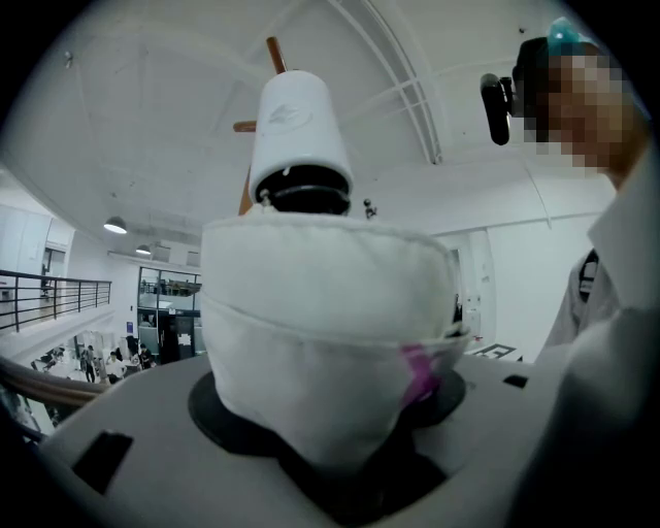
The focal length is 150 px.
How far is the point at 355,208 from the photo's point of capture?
128.04 inches

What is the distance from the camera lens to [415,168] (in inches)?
94.80

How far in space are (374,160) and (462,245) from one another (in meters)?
3.051

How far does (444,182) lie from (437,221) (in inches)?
28.56

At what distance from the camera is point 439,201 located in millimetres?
2139

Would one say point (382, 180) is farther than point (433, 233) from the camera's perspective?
Yes

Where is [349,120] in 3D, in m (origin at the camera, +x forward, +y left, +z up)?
(1.776, -0.275, 2.097)

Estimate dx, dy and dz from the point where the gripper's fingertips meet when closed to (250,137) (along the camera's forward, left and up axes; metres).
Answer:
(1.785, 1.269, 2.053)

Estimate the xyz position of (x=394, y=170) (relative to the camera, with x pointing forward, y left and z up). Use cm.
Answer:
(267.0, -126.5, 184.4)

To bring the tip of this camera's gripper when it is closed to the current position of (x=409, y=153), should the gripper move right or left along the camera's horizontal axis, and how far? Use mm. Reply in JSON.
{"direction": "right", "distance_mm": 1393}

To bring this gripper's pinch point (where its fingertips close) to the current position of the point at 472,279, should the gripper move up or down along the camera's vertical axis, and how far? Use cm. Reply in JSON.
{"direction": "down", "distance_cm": 31.0}

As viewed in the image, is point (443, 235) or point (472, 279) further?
point (472, 279)

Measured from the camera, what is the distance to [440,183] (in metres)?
2.124

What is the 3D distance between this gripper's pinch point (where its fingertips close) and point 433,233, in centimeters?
269.9

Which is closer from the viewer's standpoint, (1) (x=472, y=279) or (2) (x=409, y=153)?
(2) (x=409, y=153)

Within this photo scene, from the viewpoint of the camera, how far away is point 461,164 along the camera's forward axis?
1911 mm

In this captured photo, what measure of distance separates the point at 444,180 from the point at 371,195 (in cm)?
140.8

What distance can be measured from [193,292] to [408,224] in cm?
740.2

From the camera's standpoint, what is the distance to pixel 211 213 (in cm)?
357.8

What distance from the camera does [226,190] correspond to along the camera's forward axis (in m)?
2.915

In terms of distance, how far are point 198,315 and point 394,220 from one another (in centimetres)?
737.5

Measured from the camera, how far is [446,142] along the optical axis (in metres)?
1.690

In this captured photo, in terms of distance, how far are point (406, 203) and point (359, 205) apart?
1.009m

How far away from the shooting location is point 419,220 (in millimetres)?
2363

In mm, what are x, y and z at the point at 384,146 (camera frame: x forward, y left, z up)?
(2200, -916, 1994)
